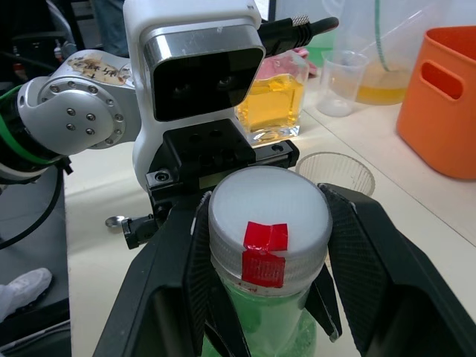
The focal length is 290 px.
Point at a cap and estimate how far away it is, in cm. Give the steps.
Location: (270, 219)
Opposite edges: (210, 231), (330, 231)
Apparent size = 330 - 210 = 120 px
Physical size ≈ 3.3 cm
Depth = focal length * physical size / apparent size = 290 * 3.3 / 120 = 8.0 cm
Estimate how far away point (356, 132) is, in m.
0.481
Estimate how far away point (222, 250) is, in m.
0.079
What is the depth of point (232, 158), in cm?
12.8
